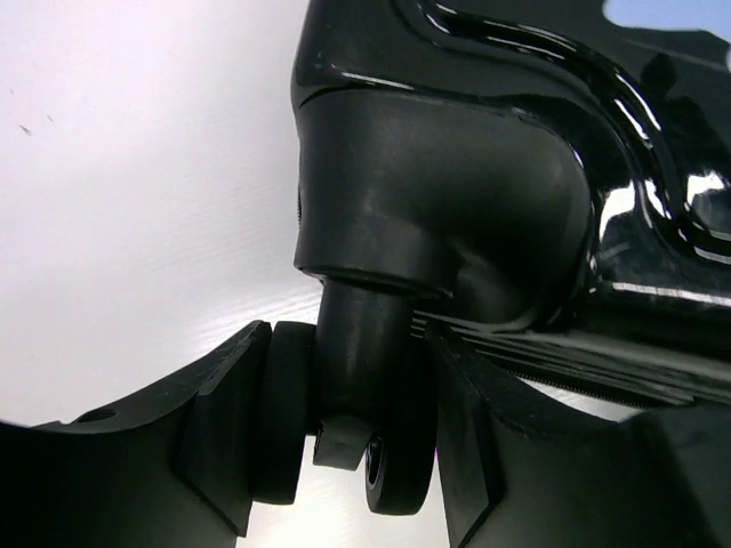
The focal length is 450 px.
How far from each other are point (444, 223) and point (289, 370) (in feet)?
0.182

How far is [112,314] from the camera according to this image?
0.301 m

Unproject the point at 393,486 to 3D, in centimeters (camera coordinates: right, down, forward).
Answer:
(0.8, 5.7, 12.0)

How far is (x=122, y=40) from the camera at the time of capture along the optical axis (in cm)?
33.1

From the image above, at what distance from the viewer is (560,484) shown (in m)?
0.052

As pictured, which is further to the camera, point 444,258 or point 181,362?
point 181,362

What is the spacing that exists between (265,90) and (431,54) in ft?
0.817

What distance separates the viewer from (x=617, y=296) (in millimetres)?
112

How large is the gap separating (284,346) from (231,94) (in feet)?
0.877

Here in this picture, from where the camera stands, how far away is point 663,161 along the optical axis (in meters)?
0.109

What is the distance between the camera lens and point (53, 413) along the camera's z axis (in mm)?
290

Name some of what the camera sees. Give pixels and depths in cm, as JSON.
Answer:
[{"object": "glossy shell", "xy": [514, 69], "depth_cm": 11.1}, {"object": "black twin caster wheel", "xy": [400, 457], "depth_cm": 11.9}]

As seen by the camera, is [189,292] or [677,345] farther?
[189,292]

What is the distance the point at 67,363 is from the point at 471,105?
0.308 metres

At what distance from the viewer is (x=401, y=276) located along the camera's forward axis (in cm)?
10.9

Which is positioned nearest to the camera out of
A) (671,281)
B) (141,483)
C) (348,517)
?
(141,483)

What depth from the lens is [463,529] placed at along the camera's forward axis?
9.6 centimetres

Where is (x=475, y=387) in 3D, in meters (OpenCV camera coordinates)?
(0.022, 0.022, 0.088)
